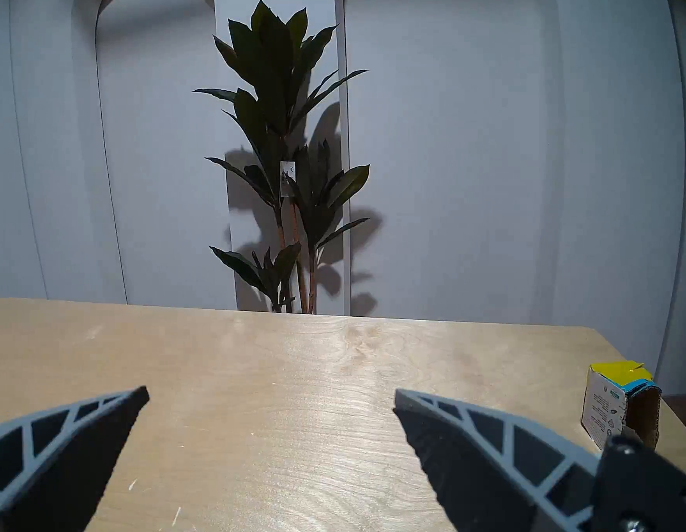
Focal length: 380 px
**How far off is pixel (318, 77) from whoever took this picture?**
Approximately 4.7 feet.

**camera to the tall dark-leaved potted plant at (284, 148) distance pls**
It's 4.3 feet away.

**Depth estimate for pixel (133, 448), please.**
I'd estimate 1.0 feet.

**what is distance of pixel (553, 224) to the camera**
I'd say 4.9 feet.

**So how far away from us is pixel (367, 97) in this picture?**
About 5.3 feet from the camera.

